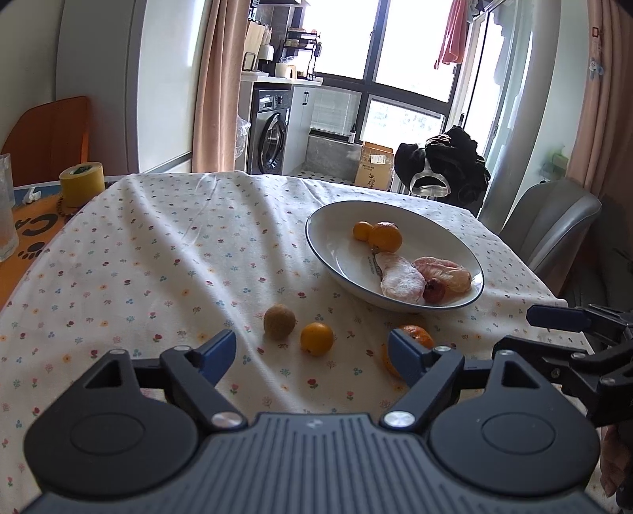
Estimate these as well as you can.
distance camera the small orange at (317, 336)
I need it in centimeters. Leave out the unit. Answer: 21.3
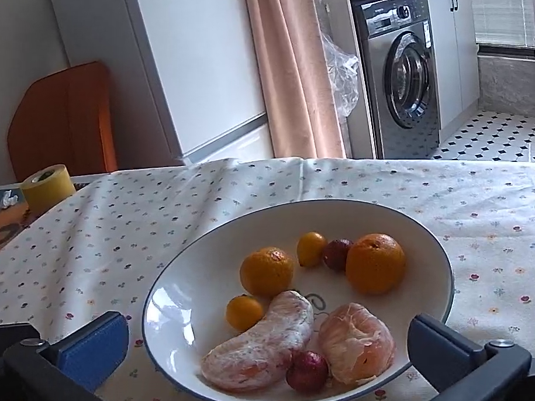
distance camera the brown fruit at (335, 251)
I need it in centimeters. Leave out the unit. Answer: 31.9
